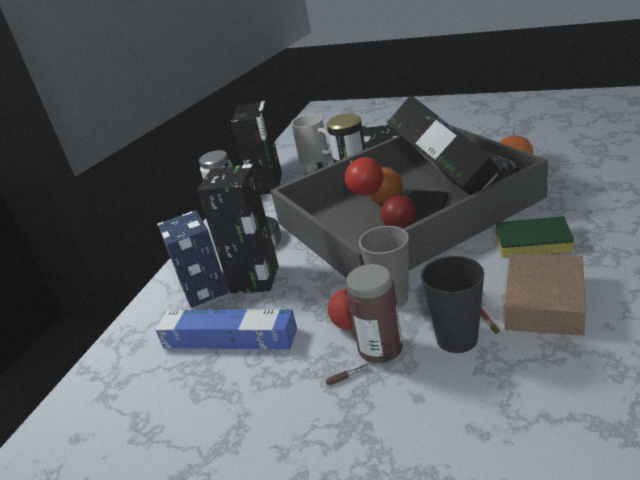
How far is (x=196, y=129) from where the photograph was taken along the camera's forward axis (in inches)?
174.27

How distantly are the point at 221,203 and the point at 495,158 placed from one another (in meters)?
0.494

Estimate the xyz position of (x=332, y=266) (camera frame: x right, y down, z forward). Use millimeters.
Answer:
(21, 45, 1033)

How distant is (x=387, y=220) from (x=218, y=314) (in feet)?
1.086

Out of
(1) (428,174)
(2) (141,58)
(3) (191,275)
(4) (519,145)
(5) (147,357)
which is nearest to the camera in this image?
(5) (147,357)

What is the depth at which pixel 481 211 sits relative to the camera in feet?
3.355

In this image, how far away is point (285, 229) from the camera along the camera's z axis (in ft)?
3.830

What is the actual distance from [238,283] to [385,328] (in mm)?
313

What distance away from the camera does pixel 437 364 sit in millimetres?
805

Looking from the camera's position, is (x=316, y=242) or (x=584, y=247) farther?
(x=316, y=242)

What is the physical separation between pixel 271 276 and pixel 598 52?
13.446 ft

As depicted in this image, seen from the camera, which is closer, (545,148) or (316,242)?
(316,242)

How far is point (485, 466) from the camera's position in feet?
2.186

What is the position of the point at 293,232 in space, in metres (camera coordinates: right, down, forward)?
(-0.049, -0.014, 1.135)

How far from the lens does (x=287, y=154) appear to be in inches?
57.50

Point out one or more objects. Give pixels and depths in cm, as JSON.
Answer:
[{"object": "plug", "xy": [344, 375], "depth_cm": 80.6}]

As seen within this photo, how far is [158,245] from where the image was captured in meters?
3.100

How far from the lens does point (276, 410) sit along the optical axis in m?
0.787
